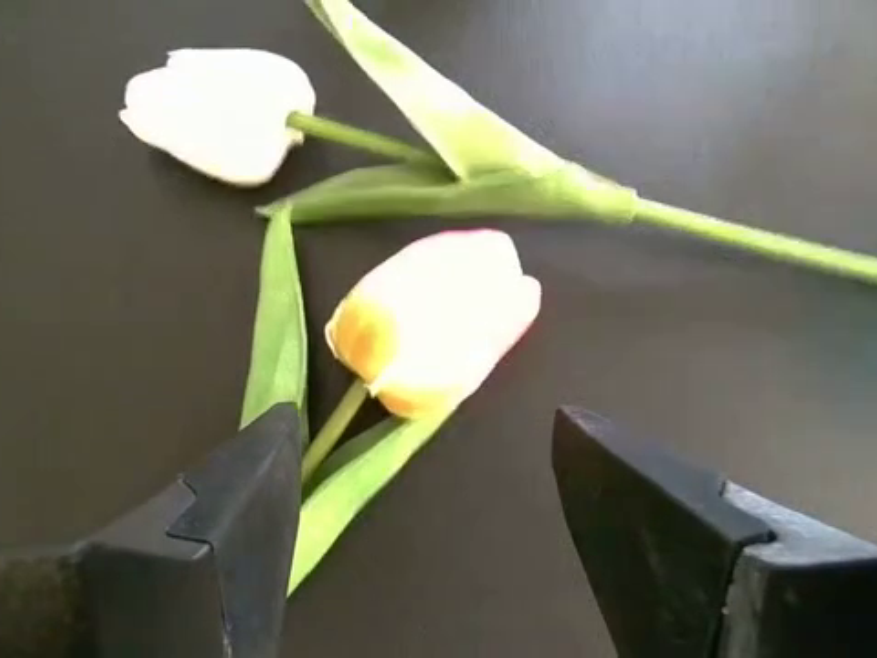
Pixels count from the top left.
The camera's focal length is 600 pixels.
Imagine showing someone this image flipped left-to-right; which object would they see farther right, the pink tulip at column 437, row 315 or the white tulip at column 221, row 114? Answer: the white tulip
Would 'it's to the right of the pink tulip at column 437, row 315' be a correct hint for locating the white tulip at column 221, row 114 in this photo? Answer: no
